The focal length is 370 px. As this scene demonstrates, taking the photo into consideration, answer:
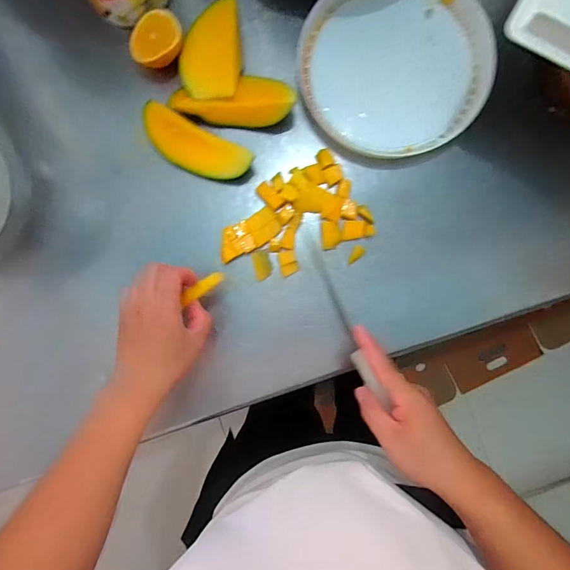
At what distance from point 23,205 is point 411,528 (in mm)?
552

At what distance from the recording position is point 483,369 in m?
1.25

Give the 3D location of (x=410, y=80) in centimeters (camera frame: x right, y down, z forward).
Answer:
(14.1, -23.2, 41.9)

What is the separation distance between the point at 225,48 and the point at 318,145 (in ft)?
0.47

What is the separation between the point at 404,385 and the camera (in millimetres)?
329

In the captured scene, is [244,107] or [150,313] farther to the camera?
[244,107]

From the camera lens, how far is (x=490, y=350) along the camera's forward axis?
124.4 cm

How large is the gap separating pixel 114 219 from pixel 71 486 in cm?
55.6

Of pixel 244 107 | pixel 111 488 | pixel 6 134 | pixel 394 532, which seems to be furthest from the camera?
pixel 6 134

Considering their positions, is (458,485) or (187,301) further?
(187,301)

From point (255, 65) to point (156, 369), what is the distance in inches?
13.98

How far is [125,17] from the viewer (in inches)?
15.97

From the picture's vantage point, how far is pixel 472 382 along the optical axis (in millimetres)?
1248

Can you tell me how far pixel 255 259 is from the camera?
1.400 ft

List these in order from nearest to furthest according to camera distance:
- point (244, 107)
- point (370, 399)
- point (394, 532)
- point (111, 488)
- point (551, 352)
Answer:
1. point (394, 532)
2. point (111, 488)
3. point (370, 399)
4. point (244, 107)
5. point (551, 352)

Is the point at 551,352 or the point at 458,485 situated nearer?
the point at 458,485

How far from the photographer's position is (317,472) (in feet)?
1.12

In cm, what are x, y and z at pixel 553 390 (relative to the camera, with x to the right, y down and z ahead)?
(92.2, 36.2, 128.9)

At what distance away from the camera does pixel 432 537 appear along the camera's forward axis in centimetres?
26.4

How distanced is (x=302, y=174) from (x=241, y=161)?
0.230ft

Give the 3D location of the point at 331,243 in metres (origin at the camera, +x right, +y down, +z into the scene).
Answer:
(0.054, -0.048, 0.426)

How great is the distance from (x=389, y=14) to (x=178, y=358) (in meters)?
0.44

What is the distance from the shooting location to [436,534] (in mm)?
270
